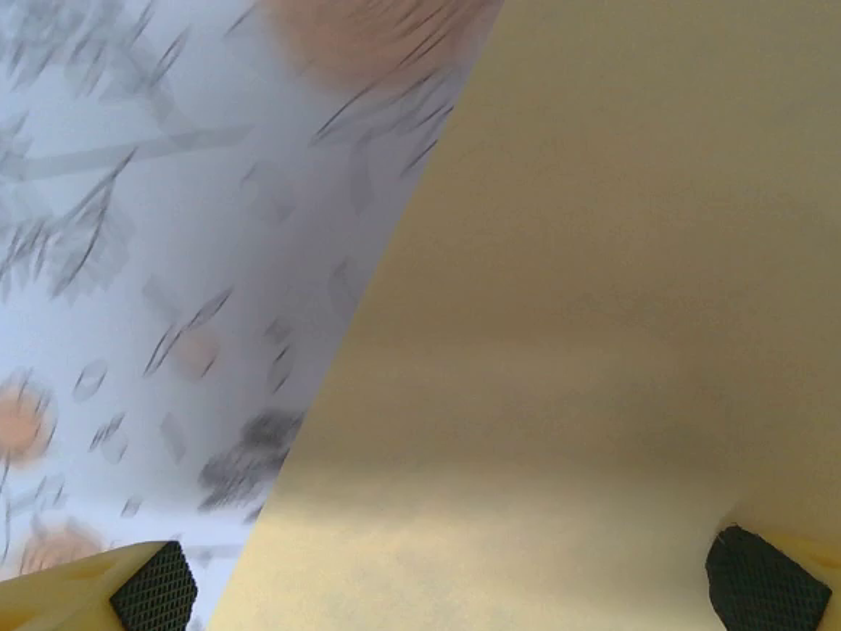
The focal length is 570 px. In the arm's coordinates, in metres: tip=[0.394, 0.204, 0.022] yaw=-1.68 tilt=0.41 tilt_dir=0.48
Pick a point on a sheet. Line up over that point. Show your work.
Sheet: pixel (193, 206)
Where the gripper would land: (469, 539)
Offset right in the image ≈ -0.051 m
Offset up in the image ≈ 0.062 m
Image right, in the arm's axes = (cos(yaw), sin(yaw)) = (cos(-1.68), sin(-1.68)) = (-0.109, -0.994)
Image up, in the arm's axes = (-sin(yaw), cos(yaw)) = (0.994, -0.109)
Move = offset right × image right + offset up × image up = -0.051 × (-0.109, -0.994) + 0.062 × (0.994, -0.109) = (0.067, 0.044) m
Target = tip + move = (0.394, 0.204) + (0.067, 0.044) = (0.461, 0.248) m
Distance to move = √(0.067² + 0.044²) = 0.080 m
Lined up before the move (within 0.02 m)? 0.080 ≥ 0.02, so no
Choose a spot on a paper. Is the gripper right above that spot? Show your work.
Paper: pixel (628, 332)
Where the gripper would land: (469, 539)
Offset right in the image ≈ 0.027 m
Offset up in the image ≈ 0.038 m
Image right, in the arm's axes = (cos(yaw), sin(yaw)) = (cos(-1.68), sin(-1.68)) = (-0.109, -0.994)
Image up, in the arm's axes = (-sin(yaw), cos(yaw)) = (0.994, -0.109)
Move = offset right × image right + offset up × image up = 0.027 × (-0.109, -0.994) + 0.038 × (0.994, -0.109) = (0.035, -0.031) m
Target = tip + move = (0.394, 0.204) + (0.035, -0.031) = (0.429, 0.173) m
Distance to move = √(0.035² + (-0.031)²) = 0.047 m
Lined up (within 0.02 m)? 0.047 ≥ 0.02, so no
